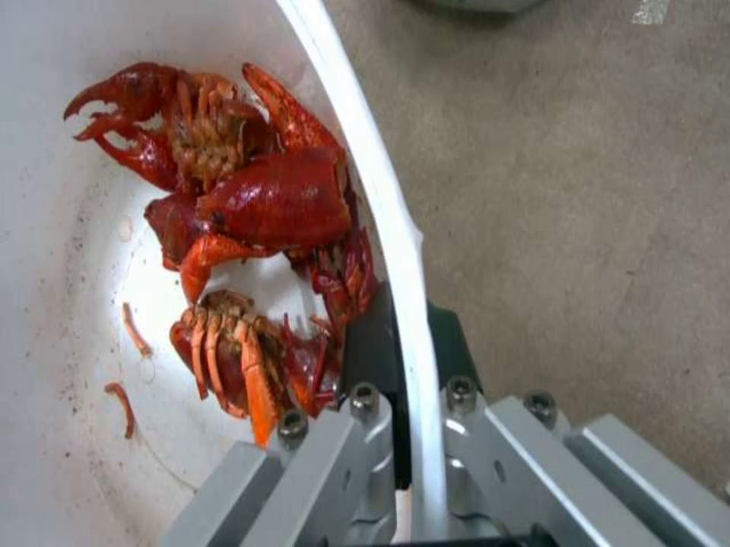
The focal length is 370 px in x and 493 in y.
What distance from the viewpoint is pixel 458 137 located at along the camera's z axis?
728mm

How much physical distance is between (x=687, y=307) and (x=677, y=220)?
0.108m

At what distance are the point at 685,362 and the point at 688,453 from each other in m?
0.114

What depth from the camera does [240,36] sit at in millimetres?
150

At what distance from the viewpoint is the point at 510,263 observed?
2.282 feet

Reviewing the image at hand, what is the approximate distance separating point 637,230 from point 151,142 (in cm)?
71.9

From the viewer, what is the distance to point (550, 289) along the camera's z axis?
67.0 cm

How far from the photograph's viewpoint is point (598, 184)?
2.108ft

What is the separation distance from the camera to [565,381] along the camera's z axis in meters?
0.659

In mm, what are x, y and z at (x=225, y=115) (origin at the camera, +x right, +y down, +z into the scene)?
(-61, -52, 161)

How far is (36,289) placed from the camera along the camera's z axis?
186mm

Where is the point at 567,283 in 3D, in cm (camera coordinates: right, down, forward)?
(36.2, 1.2, 66.0)

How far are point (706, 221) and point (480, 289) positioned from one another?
1.178 ft

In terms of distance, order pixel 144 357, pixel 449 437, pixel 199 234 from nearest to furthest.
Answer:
1. pixel 449 437
2. pixel 199 234
3. pixel 144 357

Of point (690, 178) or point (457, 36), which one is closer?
point (690, 178)

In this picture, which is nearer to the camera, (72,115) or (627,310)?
(72,115)

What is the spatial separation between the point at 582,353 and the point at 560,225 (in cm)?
17.5

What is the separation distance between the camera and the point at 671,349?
611mm

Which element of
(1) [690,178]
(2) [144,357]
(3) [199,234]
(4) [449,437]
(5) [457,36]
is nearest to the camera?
(4) [449,437]

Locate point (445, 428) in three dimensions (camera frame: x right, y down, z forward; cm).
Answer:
(2.0, 2.9, 9.2)

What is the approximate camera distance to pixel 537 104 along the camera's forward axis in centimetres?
67.4

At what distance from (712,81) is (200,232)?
0.776 m
